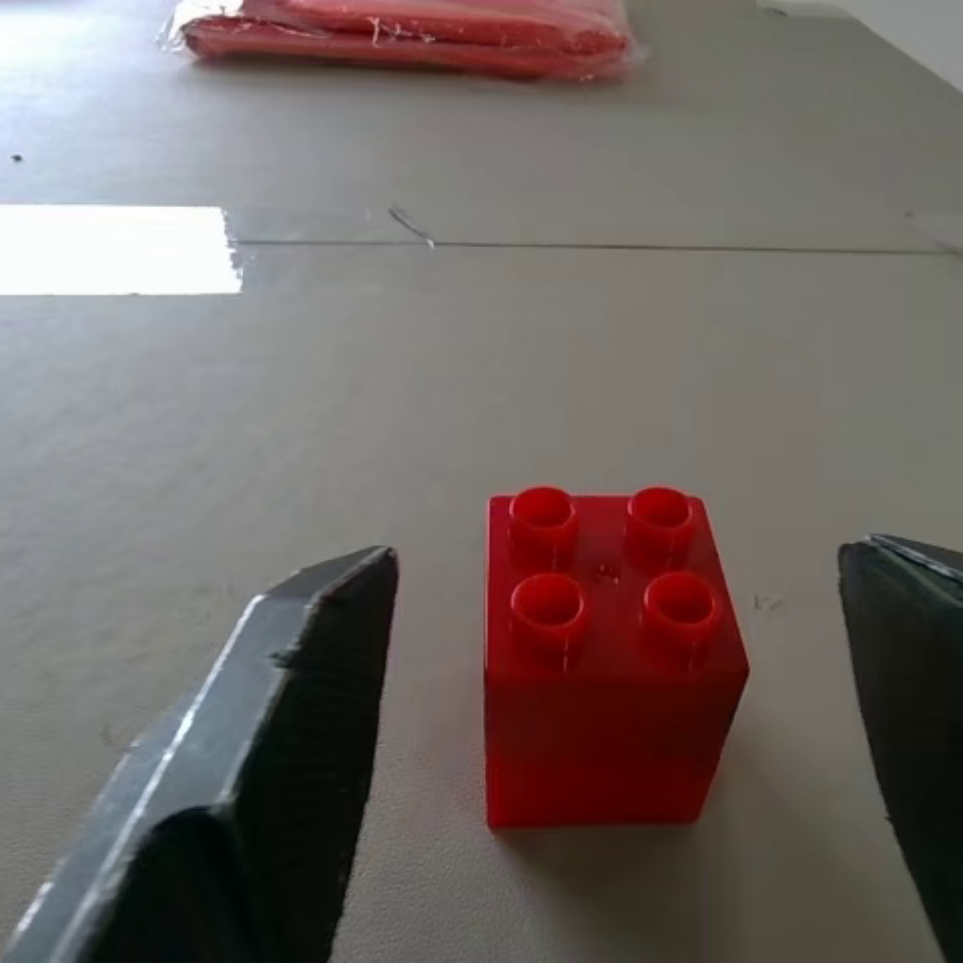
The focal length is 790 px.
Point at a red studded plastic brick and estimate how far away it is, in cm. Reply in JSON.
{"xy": [614, 657], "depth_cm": 9.5}
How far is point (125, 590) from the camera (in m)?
0.14
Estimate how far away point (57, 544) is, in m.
0.14
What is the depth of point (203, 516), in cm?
15.1
